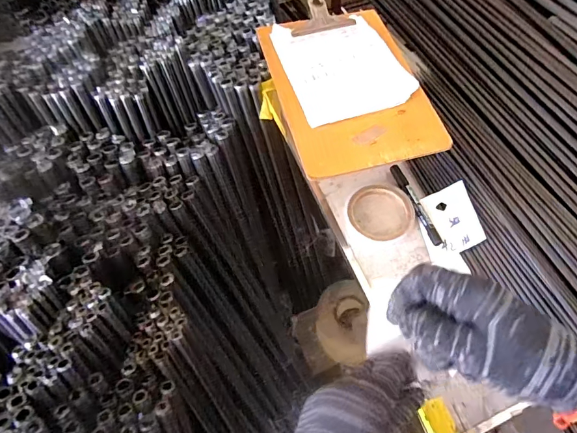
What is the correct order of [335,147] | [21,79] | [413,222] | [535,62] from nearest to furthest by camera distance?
[335,147], [413,222], [535,62], [21,79]

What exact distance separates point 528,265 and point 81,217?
0.674 metres

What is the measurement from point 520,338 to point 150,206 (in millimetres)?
586

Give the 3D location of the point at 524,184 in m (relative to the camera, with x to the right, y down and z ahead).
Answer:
(0.347, -0.047, 0.561)

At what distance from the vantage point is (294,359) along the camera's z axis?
102.8cm

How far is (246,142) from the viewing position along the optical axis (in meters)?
0.771

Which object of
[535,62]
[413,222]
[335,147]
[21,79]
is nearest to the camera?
[335,147]

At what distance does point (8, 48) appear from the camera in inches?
29.51

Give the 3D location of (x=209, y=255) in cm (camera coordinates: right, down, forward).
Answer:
(-13.8, 7.0, 75.6)

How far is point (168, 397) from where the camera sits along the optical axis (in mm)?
551

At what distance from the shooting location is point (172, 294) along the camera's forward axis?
24.12 inches

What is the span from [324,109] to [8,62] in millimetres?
568

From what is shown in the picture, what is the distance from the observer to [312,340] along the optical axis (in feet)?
3.444

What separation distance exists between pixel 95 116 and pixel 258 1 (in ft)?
1.173

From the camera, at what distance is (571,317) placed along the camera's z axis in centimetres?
46.3

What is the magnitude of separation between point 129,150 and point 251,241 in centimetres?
28.6

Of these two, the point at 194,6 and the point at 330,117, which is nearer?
the point at 330,117

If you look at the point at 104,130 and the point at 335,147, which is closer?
the point at 335,147

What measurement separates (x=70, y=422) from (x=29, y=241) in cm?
27.3

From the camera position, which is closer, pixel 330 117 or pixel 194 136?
pixel 330 117

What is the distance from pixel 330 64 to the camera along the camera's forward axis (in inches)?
22.28

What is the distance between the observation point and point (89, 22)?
73.5cm

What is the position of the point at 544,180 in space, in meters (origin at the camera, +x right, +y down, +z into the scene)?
(0.382, -0.054, 0.566)
